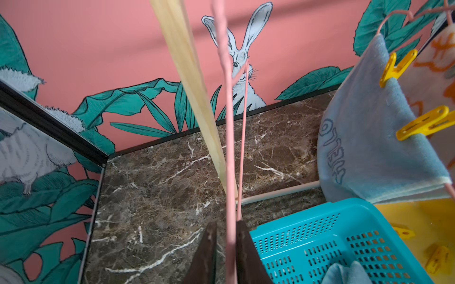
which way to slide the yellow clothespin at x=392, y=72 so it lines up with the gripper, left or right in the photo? left
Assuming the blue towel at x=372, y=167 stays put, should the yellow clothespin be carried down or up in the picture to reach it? down
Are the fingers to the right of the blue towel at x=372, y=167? no
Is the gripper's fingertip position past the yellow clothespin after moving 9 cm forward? no
